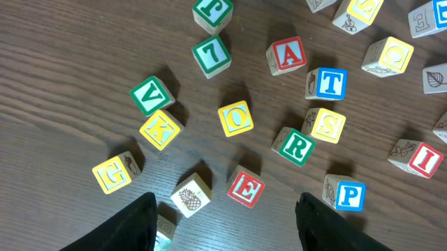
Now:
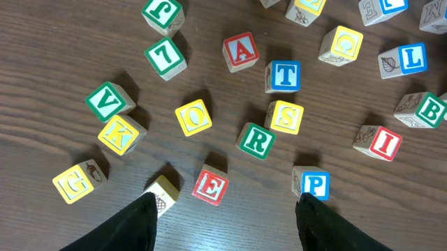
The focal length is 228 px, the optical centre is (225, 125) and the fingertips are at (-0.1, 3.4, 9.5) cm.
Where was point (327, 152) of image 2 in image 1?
[361, 163]
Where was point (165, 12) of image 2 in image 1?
[216, 10]
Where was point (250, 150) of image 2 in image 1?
[289, 156]
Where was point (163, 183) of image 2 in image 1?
[198, 180]
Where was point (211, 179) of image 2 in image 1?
[247, 181]
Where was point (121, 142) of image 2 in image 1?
[162, 137]
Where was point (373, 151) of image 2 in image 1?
[411, 167]
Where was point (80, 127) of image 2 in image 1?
[119, 118]
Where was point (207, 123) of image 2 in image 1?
[249, 125]
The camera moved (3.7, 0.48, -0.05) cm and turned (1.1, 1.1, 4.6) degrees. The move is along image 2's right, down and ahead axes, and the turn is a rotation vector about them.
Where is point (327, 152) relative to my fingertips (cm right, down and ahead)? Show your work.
Match in image 1: (361, 163)
Lens distortion: small
Without the rotation = (361, 163) rotated by (-1.1, -1.1, -4.6) degrees = (358, 156)
Disparity in x = 358 - 327 = 31 px
Pixels from centre = 358 - 225 = 133 px
Depth = (focal length × move right - pixels from centre × move ahead) / disparity = (228 × 3.7 - 133 × (-0.05)) / 31 = (843.6 - (-6.65)) / 31 = 850.25 / 31 = 27.4 cm
Right of the camera = (x - centre x) × depth / focal length = (327 - 225) × 27.4 / 228 = 12.3 cm
Down from the camera = (y - centre y) × depth / focal length = (152 - 125) × 27.4 / 228 = 3.2 cm
From the fingertips = (right, down, depth) - fingertips = (12.3, 3.2, 27.4) - (-0.1, 3.4, 9.5) = (12.4, -0.2, 17.9) cm
Between the fingers? no
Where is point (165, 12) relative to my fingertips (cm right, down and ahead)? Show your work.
Match in image 1: (216, 10)
Lens distortion: small
Without the rotation = (216, 10) rotated by (-1.1, -1.1, -4.6) degrees = (203, 17)
Disparity in x = 203 - 165 = 38 px
Pixels from centre = 203 - 225 = -22 px
Depth = (focal length × move right - pixels from centre × move ahead) / disparity = (228 × 3.7 - (-22) × (-0.05)) / 38 = (843.6 - 1.1) / 38 = 842.5 / 38 = 22.2 cm
Right of the camera ≈ -5.9 cm
Down from the camera ≈ -11.2 cm
From the fingertips = (right, down, depth) - fingertips = (-5.9, -11.2, 22.2) - (-0.1, 3.4, 9.5) = (-5.8, -14.6, 12.7) cm
Between the fingers? no
